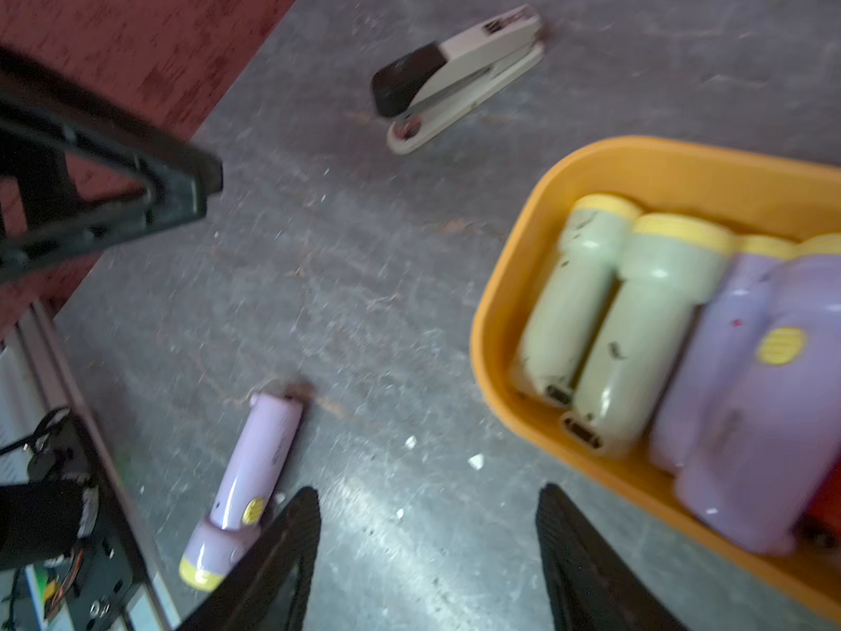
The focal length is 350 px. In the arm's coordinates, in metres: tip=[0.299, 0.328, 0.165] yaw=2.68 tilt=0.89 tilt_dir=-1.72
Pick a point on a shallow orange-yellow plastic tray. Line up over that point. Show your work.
Shallow orange-yellow plastic tray: pixel (757, 193)
Spot straight below the gripper: (508, 480)
Error right in the image: about 0.144 m
Error up in the image: about 0.131 m
Image right, in the arm's axes = (cos(yaw), sin(yaw)) = (cos(2.68), sin(2.68)) = (-0.895, 0.445)
Image up, in the arm's axes = (-sin(yaw), cos(yaw)) = (-0.445, -0.895)
Move = error right * image right + error up * image up = 0.144 * (-0.895, 0.445) + 0.131 * (-0.445, -0.895) = (-0.187, -0.053) m
Target = tip + move = (0.299, 0.328) + (-0.187, -0.053) = (0.112, 0.275) m
Length of the move = sqrt((-0.187)^2 + (-0.053)^2) = 0.194 m
Lined up before the move (within 0.02 m)? 0.194 >= 0.02, so no
